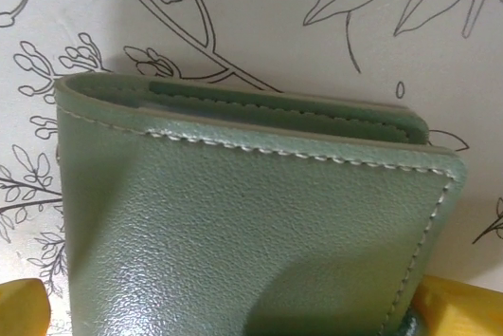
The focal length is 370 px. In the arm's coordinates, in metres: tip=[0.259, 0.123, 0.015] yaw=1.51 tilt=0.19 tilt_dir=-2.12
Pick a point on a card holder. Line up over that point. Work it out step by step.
Card holder: at (251, 240)
Where the gripper would land: (220, 295)
Gap right in the image ≈ 0.009 m
Gap up in the image ≈ 0.028 m
Image right, in the arm's axes = (cos(yaw), sin(yaw)) = (cos(1.51), sin(1.51)) = (0.061, 0.998)
Image up, in the arm's axes = (-sin(yaw), cos(yaw)) = (-0.998, 0.061)
Move = gap right × image right + gap up × image up = 0.009 × (0.061, 0.998) + 0.028 × (-0.998, 0.061) = (-0.027, 0.011) m
Goal = tip + move = (0.259, 0.123) + (-0.027, 0.011) = (0.232, 0.134) m
Distance to move = √((-0.027)² + 0.011²) = 0.029 m
Already lined up (within 0.02 m)? 0.029 ≥ 0.02, so no
